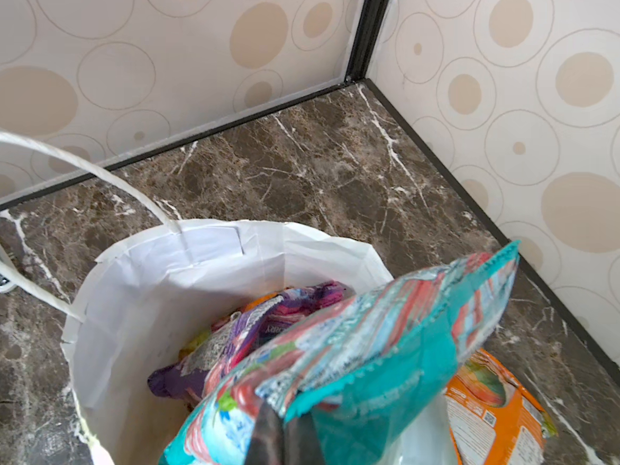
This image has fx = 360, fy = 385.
The orange packet at pixel (497, 429) closer than 30 cm to the lens?
=> no
Which is the far one, the point at (241, 261) or the point at (605, 359)?
=> point at (605, 359)
Am I right that the point at (550, 340) is closer to the camera than the point at (385, 154), or not?
=> yes
What's the camera's distance to the point at (611, 17)? (Unit: centimeters) Digits only.
=> 38.5
nearer the camera? the point at (471, 124) or the point at (589, 88)
=> point at (589, 88)
